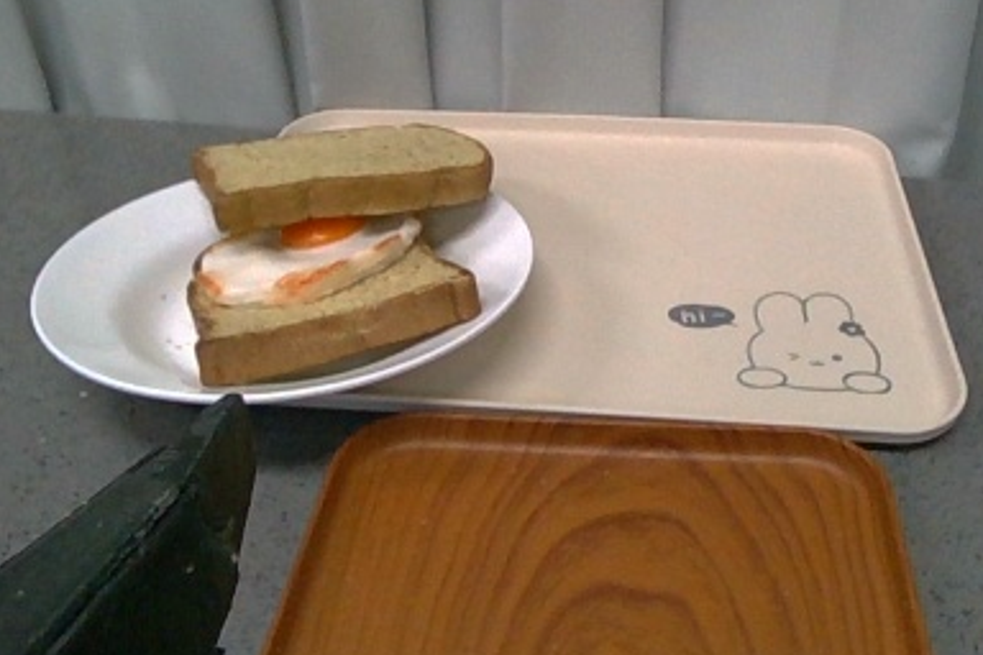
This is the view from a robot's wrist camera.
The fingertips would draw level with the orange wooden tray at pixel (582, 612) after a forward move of 0.161 m.
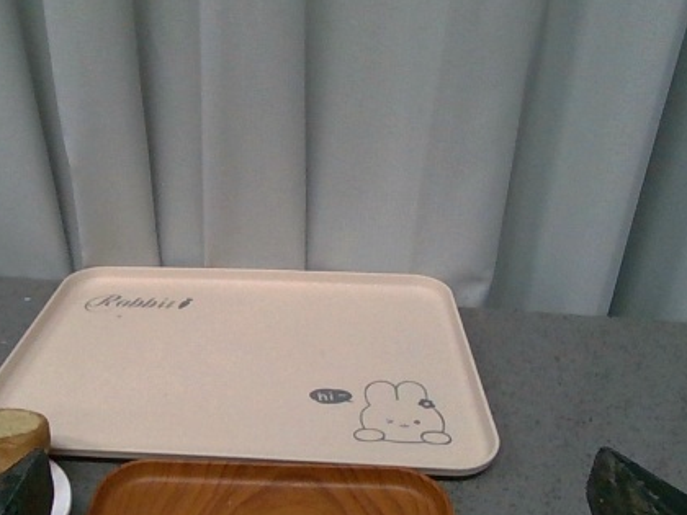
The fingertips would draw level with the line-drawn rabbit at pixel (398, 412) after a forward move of 0.309 m.
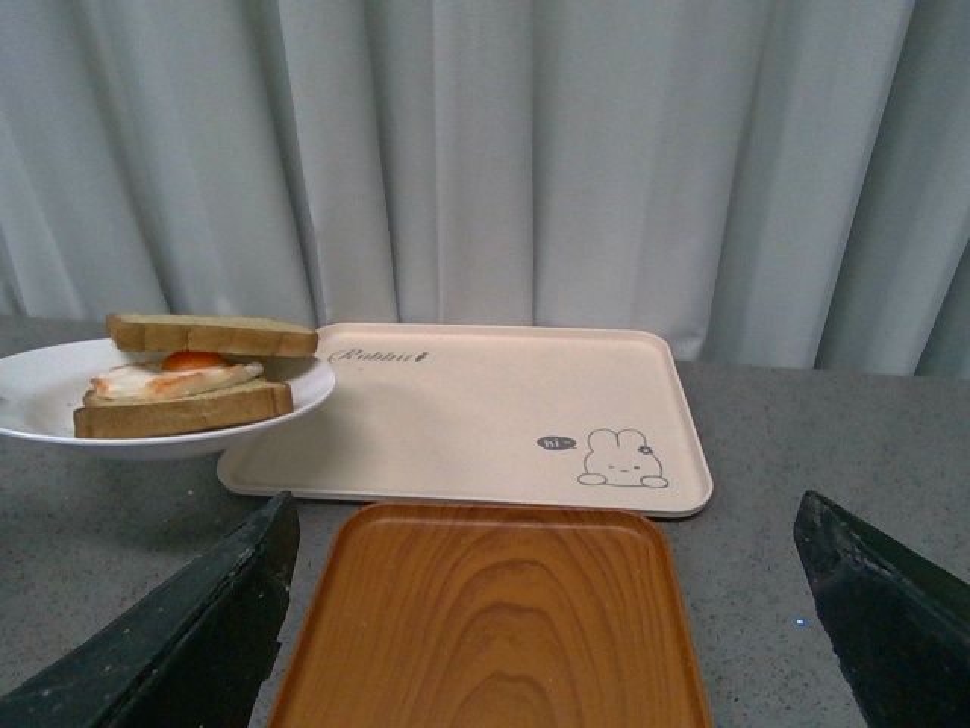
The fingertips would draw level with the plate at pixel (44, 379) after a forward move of 0.280 m.
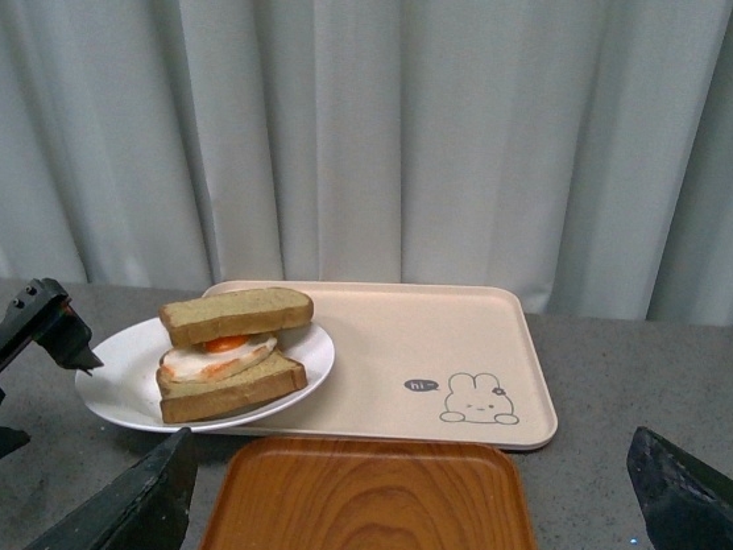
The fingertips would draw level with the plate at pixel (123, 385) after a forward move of 0.310 m.
